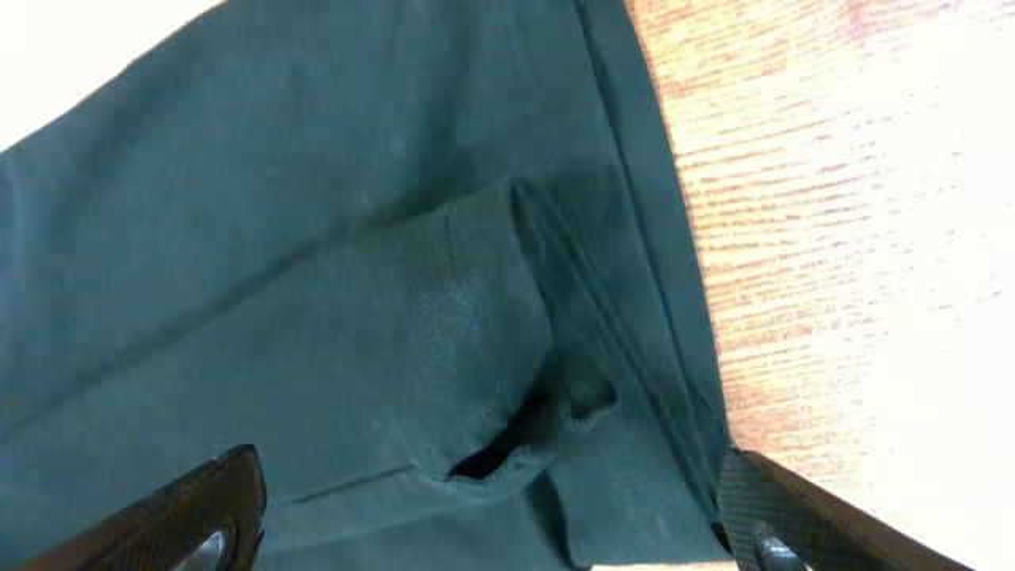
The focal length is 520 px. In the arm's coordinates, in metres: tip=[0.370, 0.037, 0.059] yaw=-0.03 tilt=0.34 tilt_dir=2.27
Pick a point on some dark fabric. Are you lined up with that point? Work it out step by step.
Dark fabric: at (351, 267)
Going straight down, the gripper lands at: (551, 361)
Offset right in the picture ≈ -0.067 m
Offset up in the picture ≈ 0.026 m
Picture right, in the arm's axes = (cos(yaw), sin(yaw)) = (cos(-0.03), sin(-0.03)) = (1.000, -0.030)
Picture up, in the arm's axes = (-sin(yaw), cos(yaw)) = (0.030, 1.000)
Move = offset right * picture right + offset up * picture up = -0.067 * (1.000, -0.030) + 0.026 * (0.030, 1.000) = (-0.066, 0.028) m
Goal = tip + move = (0.370, 0.037) + (-0.066, 0.028) = (0.304, 0.065) m
Distance to move = sqrt((-0.066)^2 + 0.028^2) = 0.072 m
Lined up (within 0.02 m)? 0.072 >= 0.02, so no
